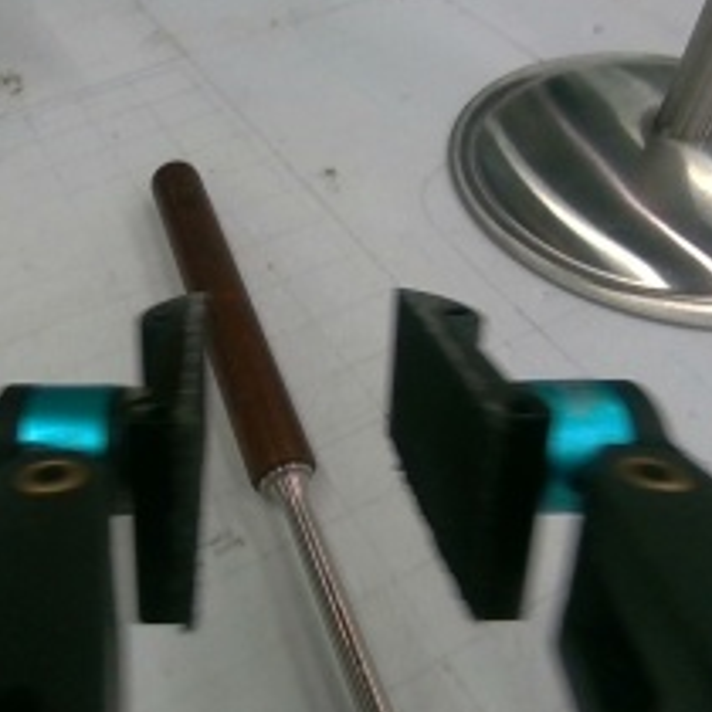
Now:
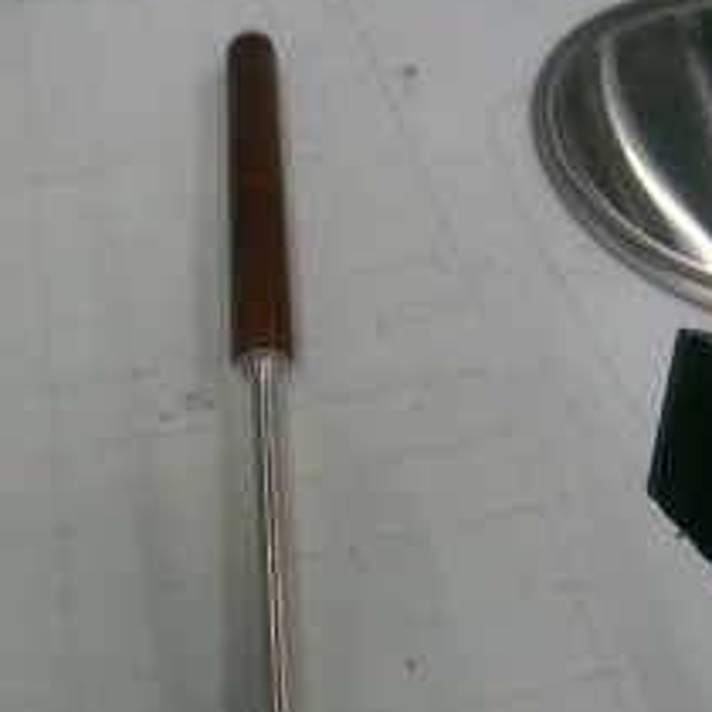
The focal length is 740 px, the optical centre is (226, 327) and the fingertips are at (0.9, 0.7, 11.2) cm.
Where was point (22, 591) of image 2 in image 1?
out of view
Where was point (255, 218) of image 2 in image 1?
[235, 335]
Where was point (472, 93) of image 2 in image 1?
[394, 180]
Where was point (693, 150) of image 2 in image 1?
[599, 192]
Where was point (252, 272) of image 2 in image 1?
[250, 389]
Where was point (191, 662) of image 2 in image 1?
out of view
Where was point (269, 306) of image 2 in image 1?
[278, 420]
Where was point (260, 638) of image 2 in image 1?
out of view
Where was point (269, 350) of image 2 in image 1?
[293, 466]
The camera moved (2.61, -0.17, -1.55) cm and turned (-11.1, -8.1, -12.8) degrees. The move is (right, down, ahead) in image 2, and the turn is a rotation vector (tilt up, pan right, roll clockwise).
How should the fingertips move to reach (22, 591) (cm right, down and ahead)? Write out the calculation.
Match in image 1: out of view, so can't triangulate
Estimated depth ≈ 18.2 cm
Right of the camera = (x − centre x) × depth / focal length = (22 − 226) × 18.2 / 740 = -5.0 cm
Down from the camera = (y − centre y) × depth / focal length = (591 − 327) × 18.2 / 740 = 6.5 cm
From the fingertips = (right, down, depth) − fingertips = (-5.0, 6.5, 18.2) − (0.9, 0.7, 11.2) = (-5.9, 5.8, 7.0) cm
Between the fingers? no
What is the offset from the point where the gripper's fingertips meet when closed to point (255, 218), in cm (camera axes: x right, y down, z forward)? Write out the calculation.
Match in image 1: (235, 335)
Lens distortion: small
Without the rotation = (235, 335) rotated by (11.1, 8.1, 12.8) degrees = (355, 204)
Parallax in x = 355 − 255 = 100 px
Pixels from centre = 355 − 226 = 129 px
Depth = (focal length × move right − pixels from centre × move ahead) / parallax = (740 × 2.61 − 129 × (-1.55)) / 100 = (1931.4 − (-199.95)) / 100 = 2131.35 / 100 = 21.3 cm
Right of the camera = (x − centre x) × depth / focal length = (255 − 226) × 21.3 / 740 = 0.8 cm
Down from the camera = (y − centre y) × depth / focal length = (218 − 327) × 21.3 / 740 = -3.1 cm
From the fingertips = (right, down, depth) − fingertips = (0.8, -3.1, 21.3) − (0.9, 0.7, 11.2) = (-0.1, -3.8, 10.1) cm
Between the fingers? no
